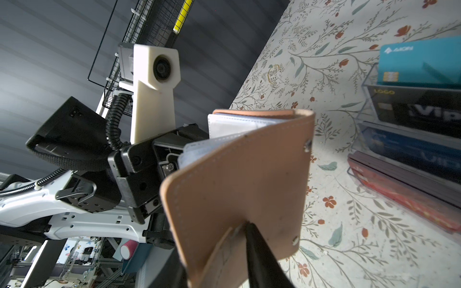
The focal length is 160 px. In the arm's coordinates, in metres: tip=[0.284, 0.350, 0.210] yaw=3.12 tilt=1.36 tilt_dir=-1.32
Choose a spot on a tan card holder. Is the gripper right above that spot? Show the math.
Tan card holder: pixel (245, 183)
Spot straight below the gripper: (285, 248)
Offset right in the picture ≈ 0.035 m (as if seen from straight overhead; perspective puts the point's pixel left of the landing spot)
Offset up in the picture ≈ 0.011 m
Picture right, in the arm's axes = (cos(yaw), sin(yaw)) = (cos(3.12), sin(3.12)) = (-1.000, 0.022)
Picture up, in the arm's axes = (-sin(yaw), cos(yaw)) = (-0.022, -1.000)
Move = offset right × picture right + offset up × picture up = 0.035 × (-1.000, 0.022) + 0.011 × (-0.022, -1.000) = (-0.035, -0.010) m
Target = tip + move = (0.284, 0.350) + (-0.035, -0.010) = (0.249, 0.340) m
Length of the move = √((-0.035)² + (-0.010)²) = 0.036 m
Lined up (within 0.02 m)? 0.036 ≥ 0.02, so no
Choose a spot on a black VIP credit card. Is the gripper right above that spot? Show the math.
Black VIP credit card: pixel (404, 101)
Spot straight below the gripper: (285, 248)
Offset right in the picture ≈ 0.118 m
Offset up in the picture ≈ 0.091 m
Picture right, in the arm's axes = (cos(yaw), sin(yaw)) = (cos(3.12), sin(3.12)) = (-1.000, 0.022)
Picture up, in the arm's axes = (-sin(yaw), cos(yaw)) = (-0.022, -1.000)
Move = offset right × picture right + offset up × picture up = 0.118 × (-1.000, 0.022) + 0.091 × (-0.022, -1.000) = (-0.120, -0.088) m
Target = tip + move = (0.284, 0.350) + (-0.120, -0.088) = (0.164, 0.262) m
Length of the move = √((-0.120)² + (-0.088)²) = 0.149 m
Lined up (within 0.02 m)? 0.149 ≥ 0.02, so no
